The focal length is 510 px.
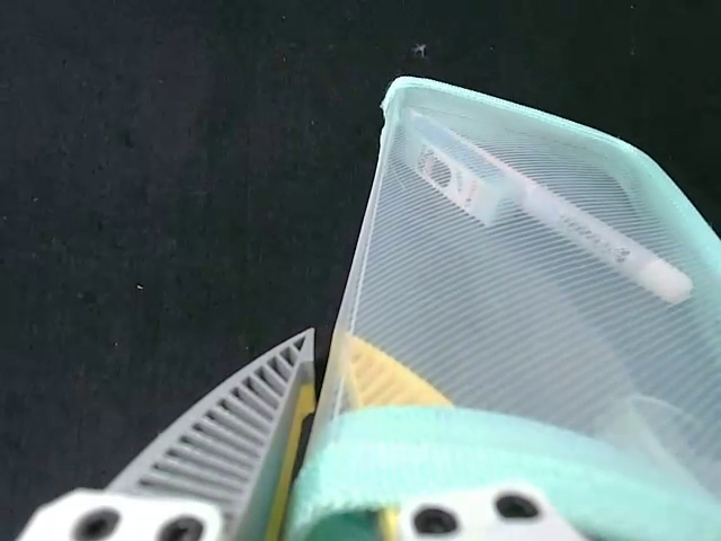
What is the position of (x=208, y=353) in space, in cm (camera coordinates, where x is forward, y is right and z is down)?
(21.1, -5.7, 3.7)

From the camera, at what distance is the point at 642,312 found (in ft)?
0.548

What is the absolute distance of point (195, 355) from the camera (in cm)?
21.1

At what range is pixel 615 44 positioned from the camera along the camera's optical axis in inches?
8.19

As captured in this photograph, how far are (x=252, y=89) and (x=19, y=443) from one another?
17.6 cm

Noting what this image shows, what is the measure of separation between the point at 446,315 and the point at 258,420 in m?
0.085

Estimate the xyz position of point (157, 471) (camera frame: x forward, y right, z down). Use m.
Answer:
(0.077, -0.029, 0.031)

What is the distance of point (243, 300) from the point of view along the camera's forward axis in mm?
211

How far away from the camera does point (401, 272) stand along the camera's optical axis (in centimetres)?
16.6

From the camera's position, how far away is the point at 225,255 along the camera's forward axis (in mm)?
209

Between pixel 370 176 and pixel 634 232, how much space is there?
9.8cm

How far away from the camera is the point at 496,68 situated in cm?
20.8

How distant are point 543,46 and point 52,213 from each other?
8.31 inches

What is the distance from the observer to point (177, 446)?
0.083 metres

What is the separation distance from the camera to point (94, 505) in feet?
0.213

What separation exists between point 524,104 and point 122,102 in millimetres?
163

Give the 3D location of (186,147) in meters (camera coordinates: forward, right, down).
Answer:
(0.206, -0.065, -0.047)

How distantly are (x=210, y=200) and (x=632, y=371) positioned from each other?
0.536 ft
